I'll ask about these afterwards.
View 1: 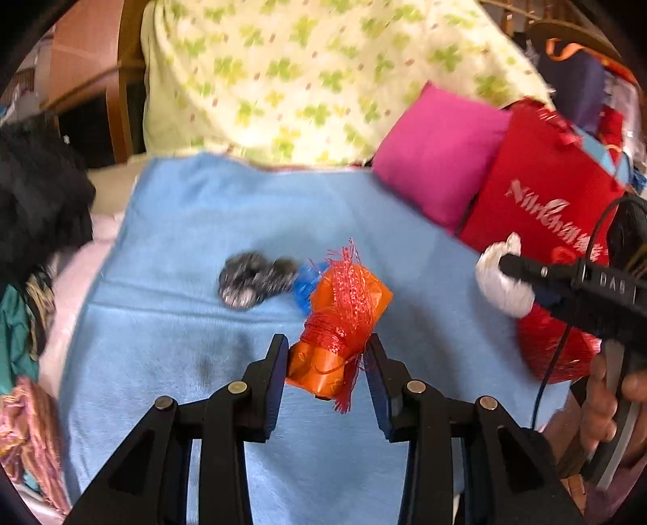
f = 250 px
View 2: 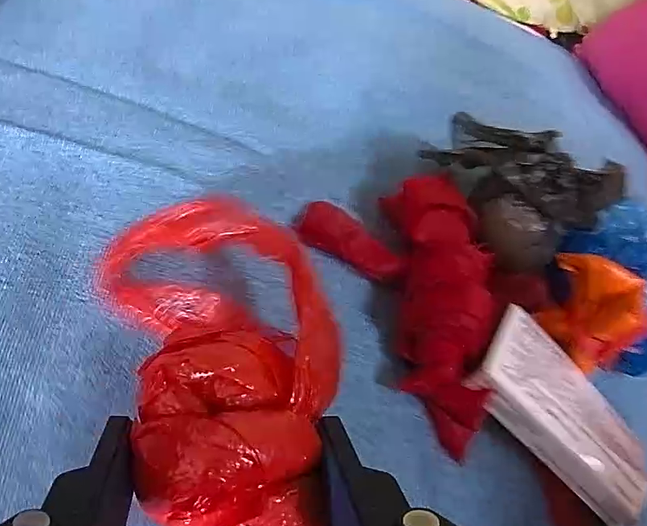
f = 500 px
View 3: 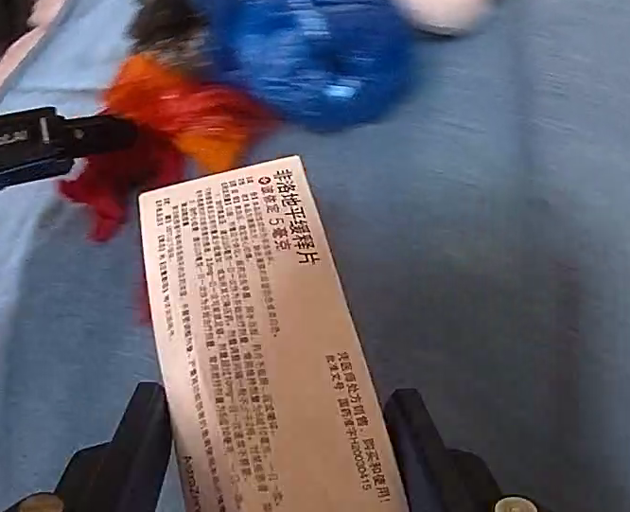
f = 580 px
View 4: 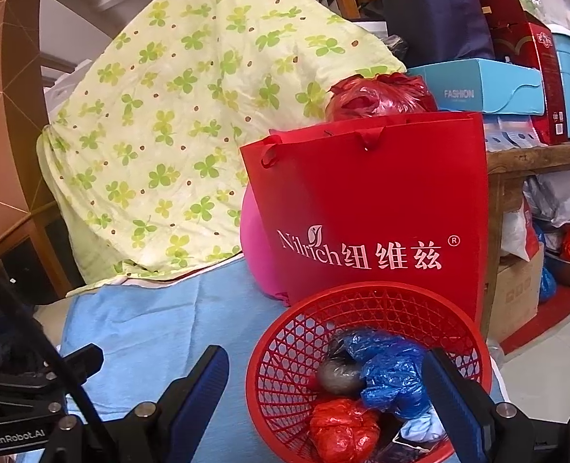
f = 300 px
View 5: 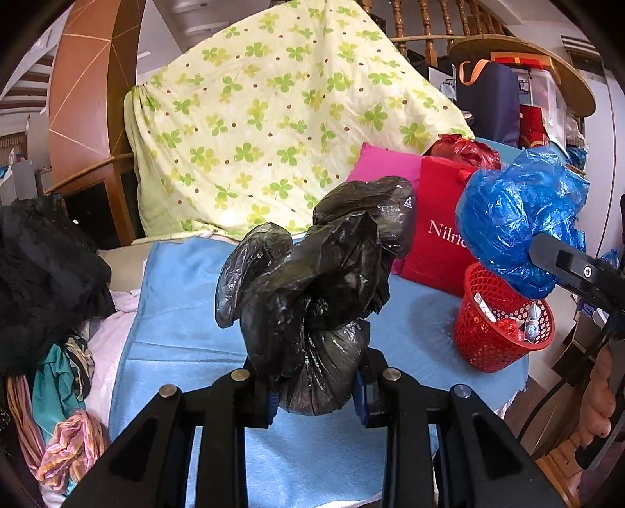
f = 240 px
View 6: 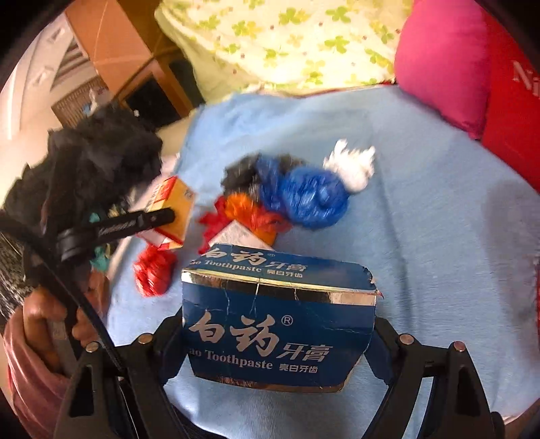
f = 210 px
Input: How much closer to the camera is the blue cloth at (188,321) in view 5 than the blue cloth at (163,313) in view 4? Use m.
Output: 0.218 metres
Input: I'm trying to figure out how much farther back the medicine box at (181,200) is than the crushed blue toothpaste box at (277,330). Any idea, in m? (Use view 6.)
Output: approx. 0.152 metres
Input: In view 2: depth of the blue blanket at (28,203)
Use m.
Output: approx. 0.169 metres
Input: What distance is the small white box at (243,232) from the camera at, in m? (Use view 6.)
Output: approx. 0.239 metres
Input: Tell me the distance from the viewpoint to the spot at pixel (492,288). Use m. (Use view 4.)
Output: approx. 0.582 metres
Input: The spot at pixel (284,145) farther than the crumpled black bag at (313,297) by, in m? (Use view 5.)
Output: approx. 0.926 metres
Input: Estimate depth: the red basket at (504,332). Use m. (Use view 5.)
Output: approx. 0.279 metres
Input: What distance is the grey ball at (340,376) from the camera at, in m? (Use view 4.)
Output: approx. 0.276 metres
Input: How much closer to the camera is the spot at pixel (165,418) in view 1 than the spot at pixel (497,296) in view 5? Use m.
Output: 0.395 metres
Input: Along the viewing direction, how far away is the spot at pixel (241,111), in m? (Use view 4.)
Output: approx. 0.900 metres
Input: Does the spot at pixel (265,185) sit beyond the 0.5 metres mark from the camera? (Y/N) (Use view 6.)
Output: N
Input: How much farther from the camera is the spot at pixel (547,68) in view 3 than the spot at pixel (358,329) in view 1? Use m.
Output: 0.096 metres
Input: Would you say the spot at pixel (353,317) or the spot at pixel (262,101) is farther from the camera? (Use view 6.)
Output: the spot at pixel (262,101)
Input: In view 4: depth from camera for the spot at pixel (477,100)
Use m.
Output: approx. 0.432 metres
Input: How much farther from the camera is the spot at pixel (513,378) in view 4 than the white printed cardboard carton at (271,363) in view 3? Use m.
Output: 0.513 metres
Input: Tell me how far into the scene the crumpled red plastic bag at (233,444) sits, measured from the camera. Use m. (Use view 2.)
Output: approx. 0.097 metres
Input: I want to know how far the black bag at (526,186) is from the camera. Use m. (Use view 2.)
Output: approx. 0.201 metres
